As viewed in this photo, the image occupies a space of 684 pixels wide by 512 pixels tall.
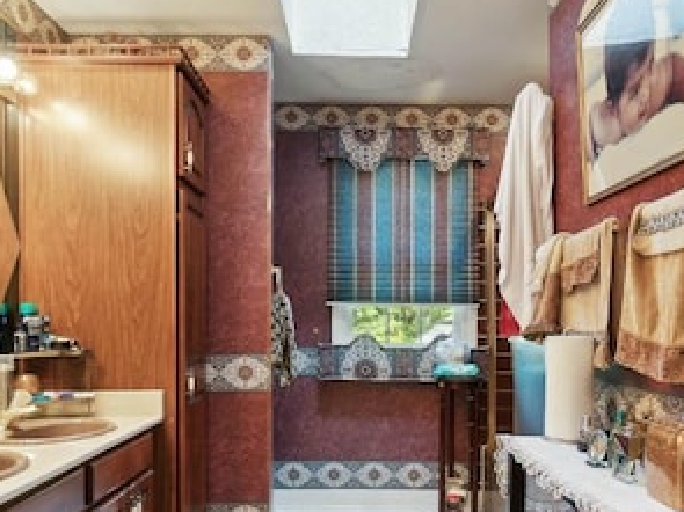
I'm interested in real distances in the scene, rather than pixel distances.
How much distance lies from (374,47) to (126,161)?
1475mm

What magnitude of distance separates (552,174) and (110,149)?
75.4 inches

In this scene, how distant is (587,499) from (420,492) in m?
3.13

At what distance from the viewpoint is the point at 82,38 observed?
340 cm

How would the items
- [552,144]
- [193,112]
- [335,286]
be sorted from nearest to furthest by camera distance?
[552,144] → [193,112] → [335,286]

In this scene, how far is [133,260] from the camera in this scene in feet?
9.24

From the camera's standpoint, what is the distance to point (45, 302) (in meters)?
2.81

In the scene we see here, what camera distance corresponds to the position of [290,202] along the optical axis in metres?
4.39

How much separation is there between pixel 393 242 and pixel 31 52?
2309mm

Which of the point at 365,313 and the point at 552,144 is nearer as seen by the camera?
the point at 552,144

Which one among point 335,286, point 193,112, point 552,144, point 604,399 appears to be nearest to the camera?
point 604,399

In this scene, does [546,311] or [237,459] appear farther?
[237,459]

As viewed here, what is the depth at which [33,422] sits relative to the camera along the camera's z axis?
2.53m

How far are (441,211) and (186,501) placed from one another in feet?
8.11

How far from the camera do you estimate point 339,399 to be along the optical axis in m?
4.27

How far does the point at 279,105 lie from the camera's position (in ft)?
14.5

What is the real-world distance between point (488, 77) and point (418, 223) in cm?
104

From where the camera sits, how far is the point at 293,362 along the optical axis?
3.67 meters

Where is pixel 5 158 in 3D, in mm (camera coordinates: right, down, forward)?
(-1383, -388, 2791)

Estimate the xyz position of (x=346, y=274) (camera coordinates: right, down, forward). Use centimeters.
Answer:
(5, 14, 430)

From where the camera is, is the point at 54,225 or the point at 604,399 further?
the point at 54,225

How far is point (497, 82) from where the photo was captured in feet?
12.8

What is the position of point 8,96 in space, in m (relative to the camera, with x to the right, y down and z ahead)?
(-1.38, -0.65, 2.83)
